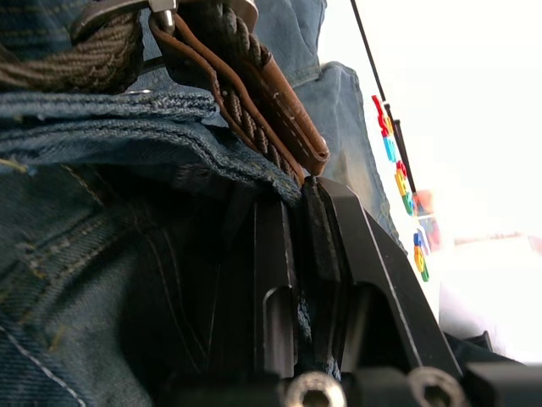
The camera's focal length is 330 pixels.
Measured from the camera, point (x=376, y=175) is 48.2 centimeters away.
Measured from the camera, the waistband denim at (x=153, y=119) is 6.7 centimeters away.
Measured from the camera, point (x=179, y=304) is 9.7 centimeters away.
